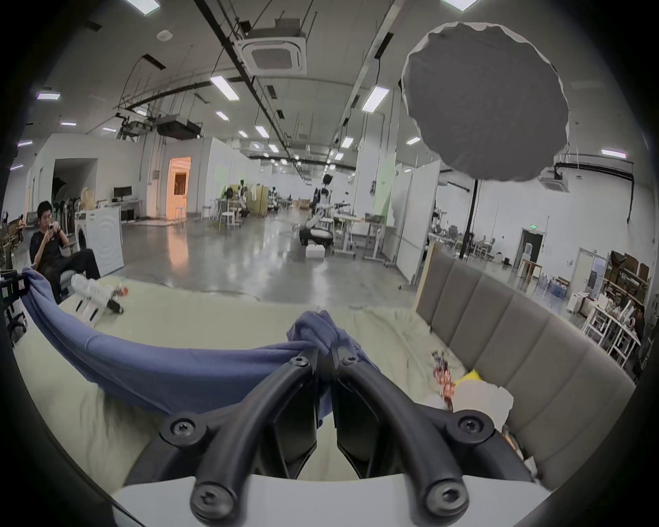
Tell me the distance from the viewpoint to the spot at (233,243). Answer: About 3.566 metres
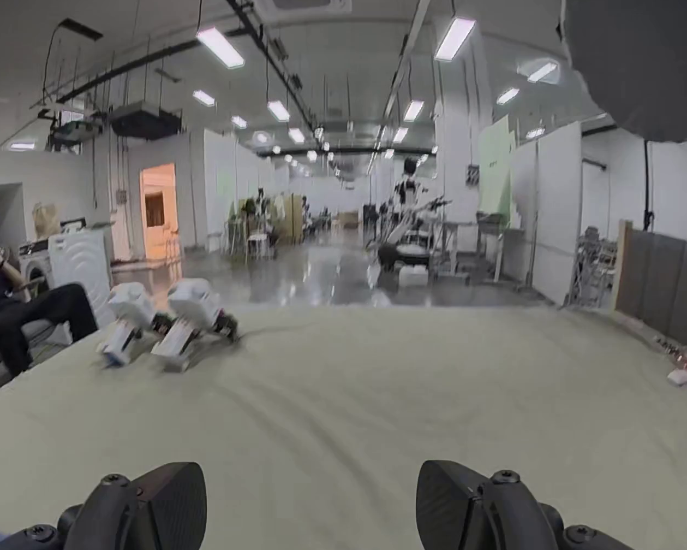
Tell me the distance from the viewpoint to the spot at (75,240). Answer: About 1.710 metres
